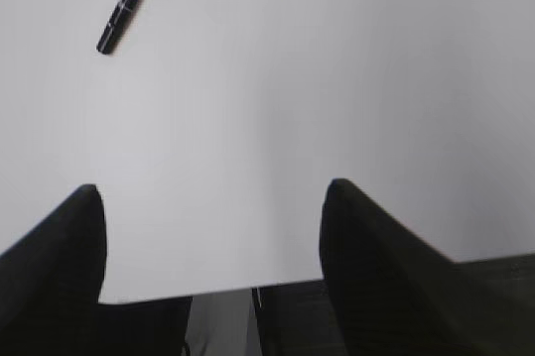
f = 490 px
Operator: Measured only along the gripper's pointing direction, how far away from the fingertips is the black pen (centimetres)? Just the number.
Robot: 16.5
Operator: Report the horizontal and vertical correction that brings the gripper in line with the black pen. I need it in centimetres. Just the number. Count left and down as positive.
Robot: [+4.3, -2.1]
